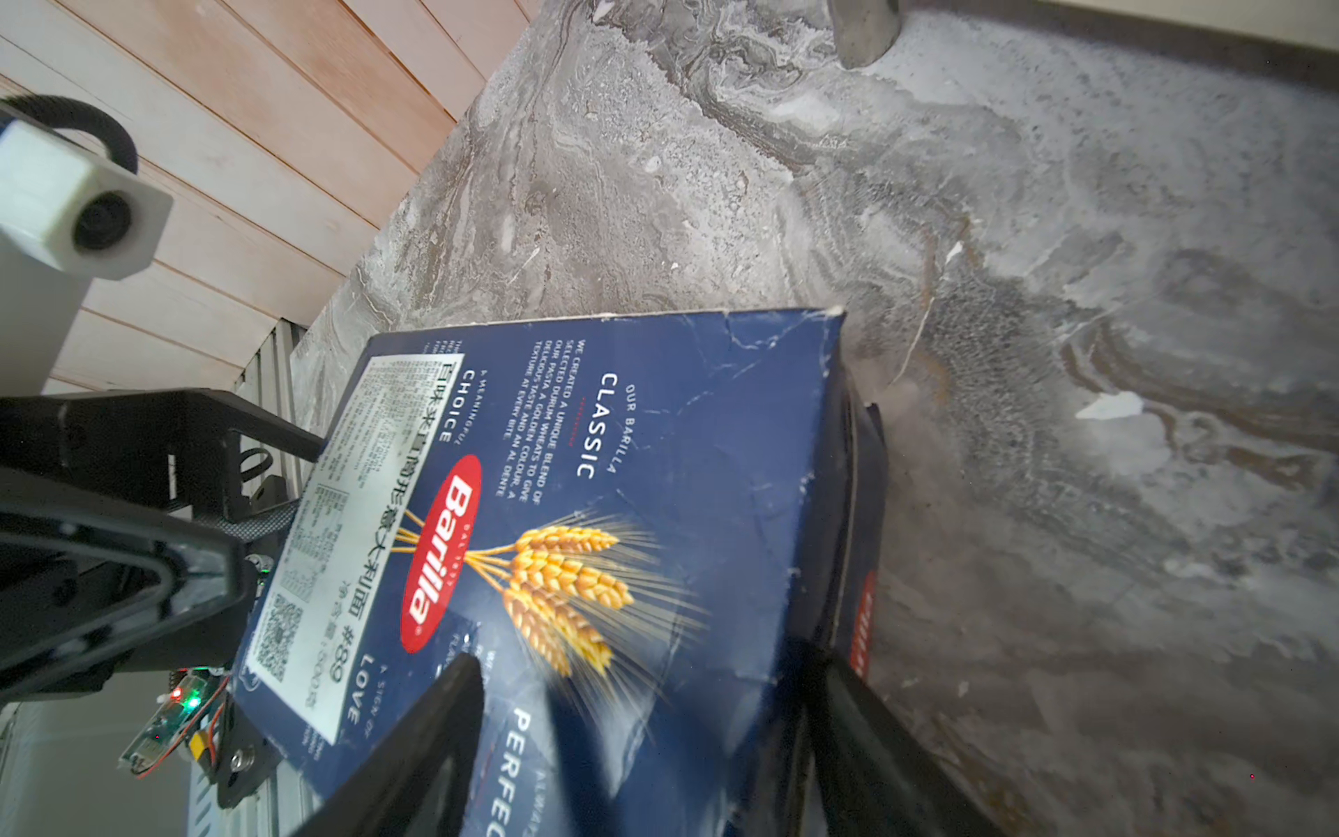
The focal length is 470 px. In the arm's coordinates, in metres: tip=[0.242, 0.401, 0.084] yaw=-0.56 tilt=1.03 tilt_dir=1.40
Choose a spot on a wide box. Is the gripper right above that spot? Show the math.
Wide box: pixel (593, 501)
Going straight down, the gripper lands at: (631, 676)
Offset right in the image ≈ -0.009 m
Offset up in the image ≈ 0.035 m
Image right, in the arm's axes = (cos(yaw), sin(yaw)) = (cos(-0.56), sin(-0.56)) = (0.847, -0.531)
Image up, in the arm's axes = (-sin(yaw), cos(yaw)) = (0.531, 0.847)
Move = offset right × image right + offset up × image up = -0.009 × (0.847, -0.531) + 0.035 × (0.531, 0.847) = (0.011, 0.034) m
Target = tip + move = (0.242, 0.401) + (0.011, 0.034) = (0.253, 0.435) m
Distance to move = √(0.011² + 0.034²) = 0.036 m
Lined up (within 0.02 m)? 0.036 ≥ 0.02, so no
